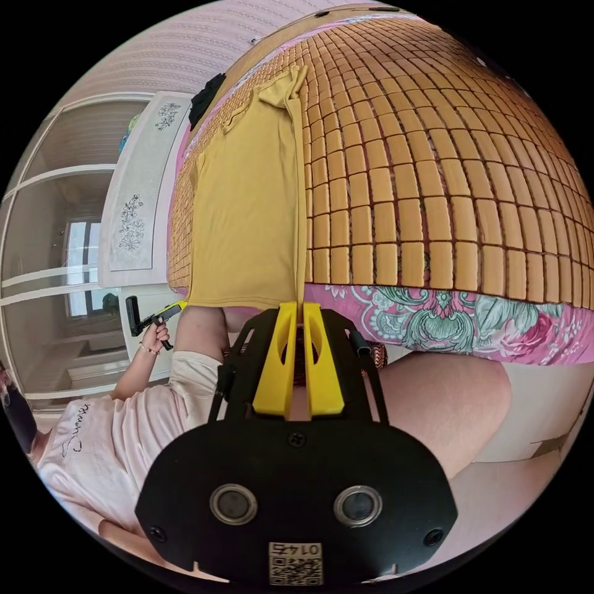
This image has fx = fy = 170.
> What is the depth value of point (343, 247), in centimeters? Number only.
16.2
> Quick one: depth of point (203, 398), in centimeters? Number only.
32.5
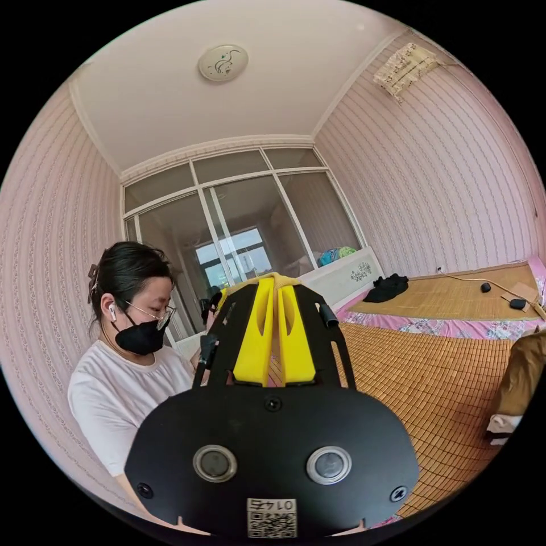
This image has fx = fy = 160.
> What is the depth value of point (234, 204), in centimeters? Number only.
193.0
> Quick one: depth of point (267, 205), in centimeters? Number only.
207.6
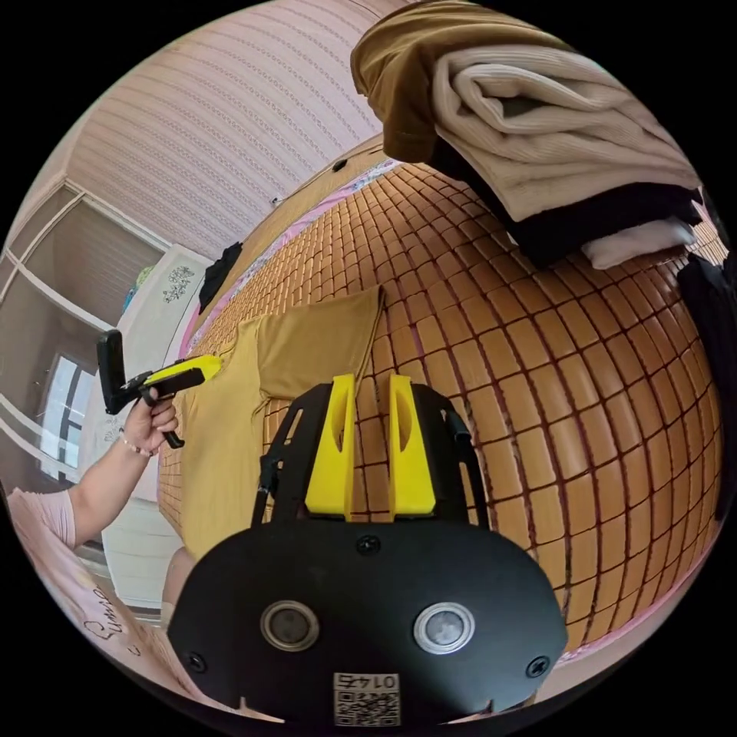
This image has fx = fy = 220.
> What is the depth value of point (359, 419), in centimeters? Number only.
20.7
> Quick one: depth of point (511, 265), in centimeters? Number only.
16.9
